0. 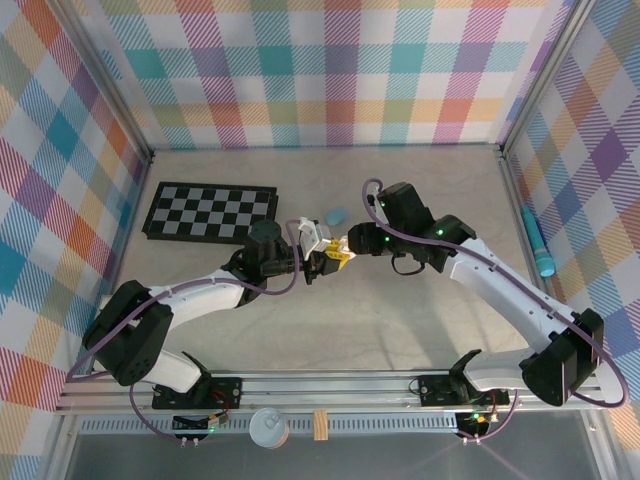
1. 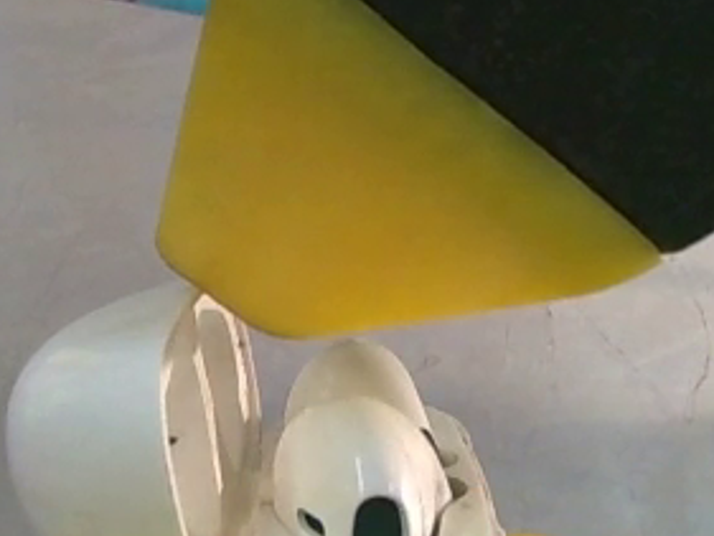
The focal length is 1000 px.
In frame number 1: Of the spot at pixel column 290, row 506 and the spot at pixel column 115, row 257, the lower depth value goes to the spot at pixel column 290, row 506.
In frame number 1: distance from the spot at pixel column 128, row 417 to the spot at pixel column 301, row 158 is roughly 21 millimeters
